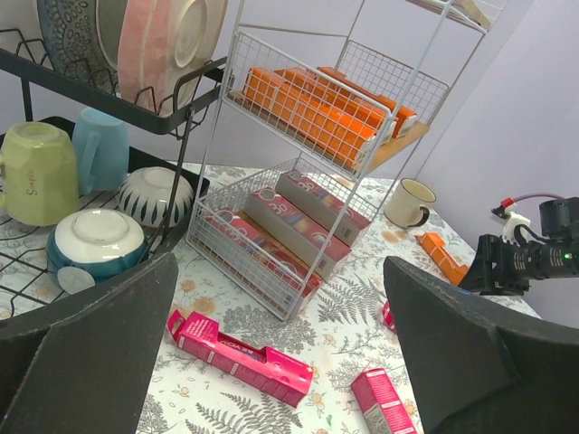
### Identify whichever of the surface at (x=206, y=14) and the surface at (x=548, y=35) lies farther from the camera. Use a full sentence.
Comparing the surface at (x=548, y=35) and the surface at (x=206, y=14), the more distant object is the surface at (x=548, y=35).

### Is the camera more than 37 centimeters away from the surface at (x=248, y=205)?
yep

### Say which is more distant from the camera: the surface at (x=366, y=419) or the surface at (x=462, y=231). Use a full sentence.
Of the pair the surface at (x=366, y=419) and the surface at (x=462, y=231), the one farther out is the surface at (x=462, y=231).

### What is the depth value of the surface at (x=74, y=317)? Round it. Use a full sentence.
The camera is separated from the surface at (x=74, y=317) by 8 centimeters.

